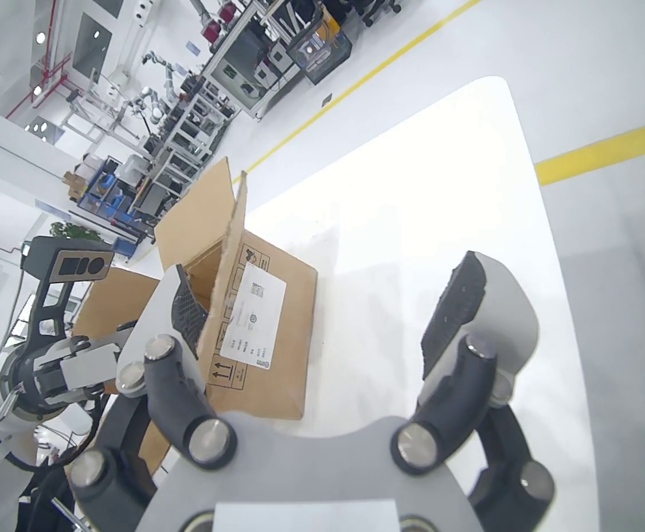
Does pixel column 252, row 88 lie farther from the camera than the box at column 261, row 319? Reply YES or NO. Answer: YES
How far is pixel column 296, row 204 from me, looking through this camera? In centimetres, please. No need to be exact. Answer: About 65 centimetres.
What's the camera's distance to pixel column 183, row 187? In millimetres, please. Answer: 5207 millimetres.
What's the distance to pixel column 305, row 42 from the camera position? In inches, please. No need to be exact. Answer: About 94 inches.
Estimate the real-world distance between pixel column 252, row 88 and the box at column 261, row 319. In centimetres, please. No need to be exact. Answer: That's roughly 376 centimetres.
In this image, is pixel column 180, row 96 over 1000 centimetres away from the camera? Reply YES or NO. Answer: NO
